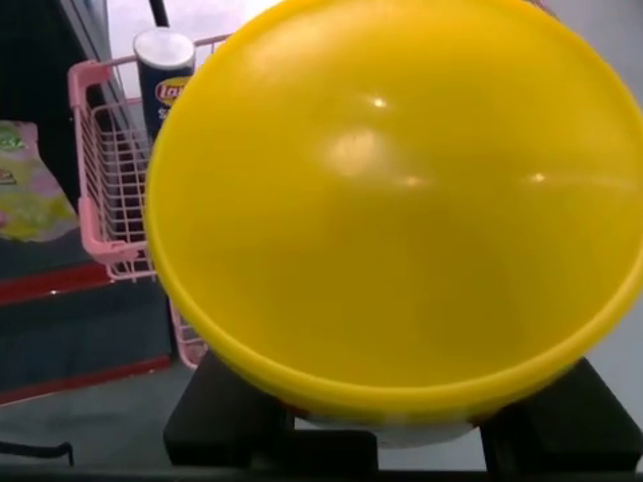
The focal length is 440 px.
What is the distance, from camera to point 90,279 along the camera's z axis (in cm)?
71.3

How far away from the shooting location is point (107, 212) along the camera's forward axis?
596 millimetres

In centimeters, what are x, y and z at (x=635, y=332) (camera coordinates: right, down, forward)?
(93.0, 27.3, 125.9)

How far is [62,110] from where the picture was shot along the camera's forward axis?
0.778 meters

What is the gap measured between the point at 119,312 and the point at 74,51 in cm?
59.3

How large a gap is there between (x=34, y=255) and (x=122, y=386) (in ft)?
1.688

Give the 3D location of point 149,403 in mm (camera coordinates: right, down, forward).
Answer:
(-416, 395, 1080)

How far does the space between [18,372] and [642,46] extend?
2707mm

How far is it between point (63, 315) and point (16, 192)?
50.8 cm

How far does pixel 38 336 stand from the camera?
40.09 inches

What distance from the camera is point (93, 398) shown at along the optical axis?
107.2 cm

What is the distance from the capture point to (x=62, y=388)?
101.2cm

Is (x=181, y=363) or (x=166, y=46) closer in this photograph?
(x=166, y=46)

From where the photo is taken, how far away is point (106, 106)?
0.660 metres

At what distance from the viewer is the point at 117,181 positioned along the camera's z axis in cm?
65.5
